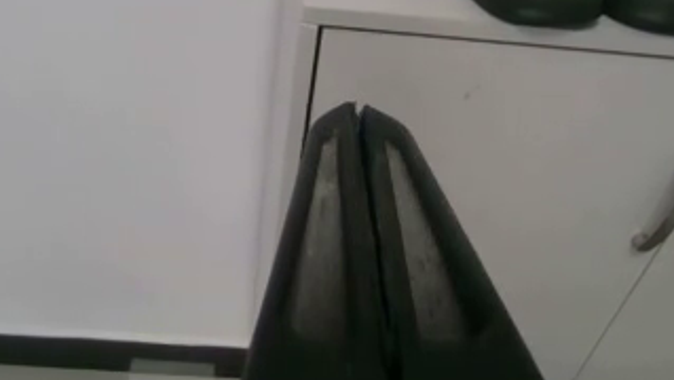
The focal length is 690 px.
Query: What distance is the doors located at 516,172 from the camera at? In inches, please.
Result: 14.0 inches.
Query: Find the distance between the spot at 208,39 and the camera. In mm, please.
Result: 565 millimetres.
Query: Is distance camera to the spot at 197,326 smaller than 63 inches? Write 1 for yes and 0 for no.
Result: 1
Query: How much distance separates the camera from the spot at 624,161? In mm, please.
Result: 358 millimetres.
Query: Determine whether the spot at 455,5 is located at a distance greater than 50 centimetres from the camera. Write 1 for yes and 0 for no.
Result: 0
